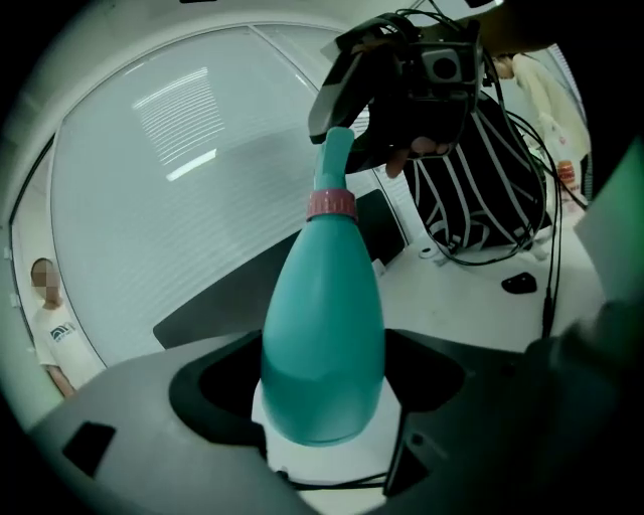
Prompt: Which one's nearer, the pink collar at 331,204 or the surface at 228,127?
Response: The closer one is the pink collar at 331,204.

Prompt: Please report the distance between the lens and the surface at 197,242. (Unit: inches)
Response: Somewhere near 13.0 inches.

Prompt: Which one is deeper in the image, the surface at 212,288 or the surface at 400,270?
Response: the surface at 400,270

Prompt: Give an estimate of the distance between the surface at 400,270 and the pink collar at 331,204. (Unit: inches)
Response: Straight line: 17.4 inches.

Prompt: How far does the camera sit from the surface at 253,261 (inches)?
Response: 13.3 inches, roughly.

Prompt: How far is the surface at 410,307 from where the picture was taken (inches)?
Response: That's 11.5 inches.

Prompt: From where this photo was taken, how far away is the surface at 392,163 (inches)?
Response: Looks like 4.3 inches.

